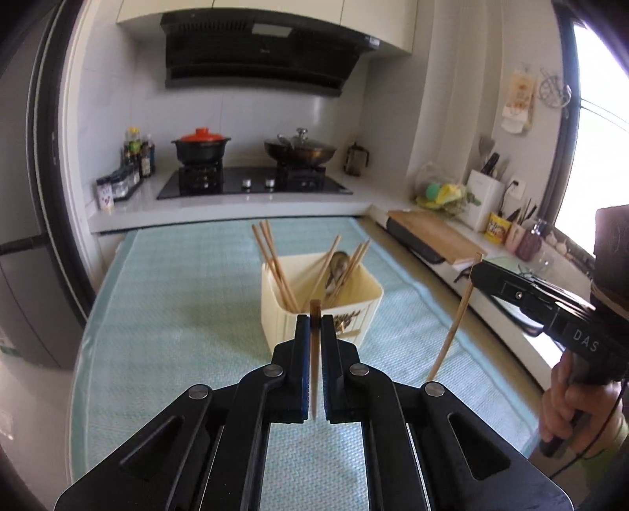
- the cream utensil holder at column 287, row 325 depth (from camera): 0.295 meters
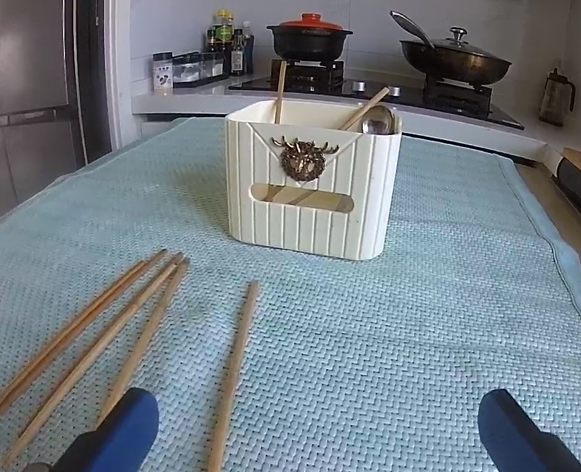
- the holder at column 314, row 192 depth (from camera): 0.345 meters
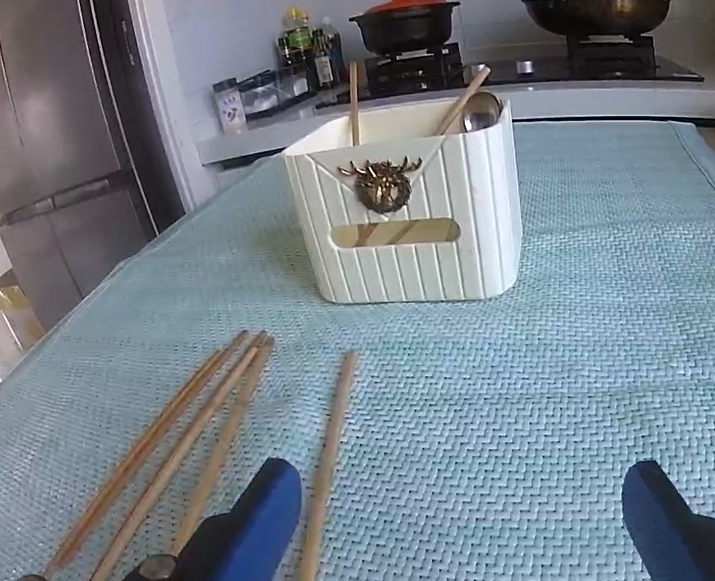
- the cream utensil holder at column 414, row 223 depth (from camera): 0.345 meters
